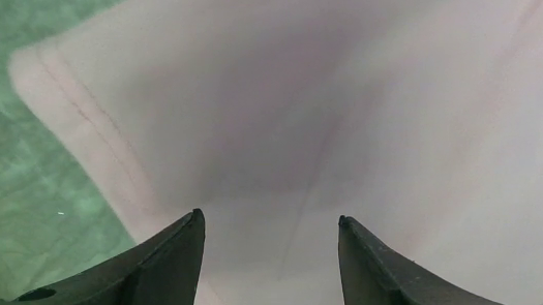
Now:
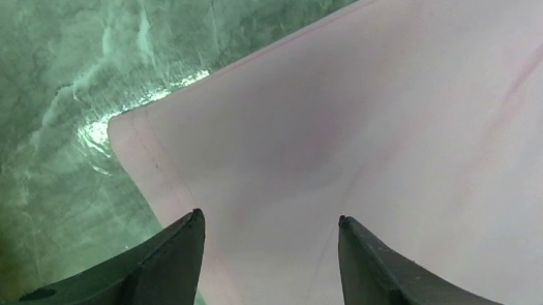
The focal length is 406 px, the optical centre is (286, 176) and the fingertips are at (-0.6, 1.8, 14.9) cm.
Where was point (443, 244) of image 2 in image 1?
[442, 200]
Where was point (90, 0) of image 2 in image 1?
out of view
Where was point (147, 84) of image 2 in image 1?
[66, 7]
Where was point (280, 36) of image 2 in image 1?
out of view
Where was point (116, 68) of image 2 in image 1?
out of view
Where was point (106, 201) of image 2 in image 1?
[28, 158]
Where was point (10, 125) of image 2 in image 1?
out of view
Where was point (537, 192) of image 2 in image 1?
out of view
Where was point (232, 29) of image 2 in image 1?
out of view
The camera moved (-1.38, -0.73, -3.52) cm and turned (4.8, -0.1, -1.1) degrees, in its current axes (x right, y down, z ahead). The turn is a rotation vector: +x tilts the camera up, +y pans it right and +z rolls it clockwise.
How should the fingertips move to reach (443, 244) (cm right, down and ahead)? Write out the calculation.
Match in image 1: (442, 200)
Lens distortion: small
Without the rotation = (442, 200) rotated by (-4.8, 0.1, 1.1) degrees = (443, 237)
Parallax in y = 237 - 244 = -7 px, too small to triangulate
Depth by eye ≈ 21.8 cm
Right of the camera = (x - centre x) × depth / focal length = (443 - 286) × 21.8 / 406 = 8.4 cm
Down from the camera = (y - centre y) × depth / focal length = (244 - 176) × 21.8 / 406 = 3.7 cm
From the fingertips = (right, down, depth) - fingertips = (8.4, 3.7, 21.8) - (-0.6, 1.8, 14.9) = (9.0, 1.9, 6.9) cm
Would the fingertips close on that exact spot? no
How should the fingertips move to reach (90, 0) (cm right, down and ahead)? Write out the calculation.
Match in image 1: out of view, so can't triangulate
Depth by eye ≈ 16.6 cm
Right of the camera = (x - centre x) × depth / focal length = (90 - 286) × 16.6 / 406 = -8.0 cm
Down from the camera = (y - centre y) × depth / focal length = (0 - 176) × 16.6 / 406 = -7.2 cm
From the fingertips = (right, down, depth) - fingertips = (-8.0, -7.2, 16.6) - (-0.6, 1.8, 14.9) = (-7.4, -9.0, 1.7) cm
Would the fingertips close on that exact spot? no
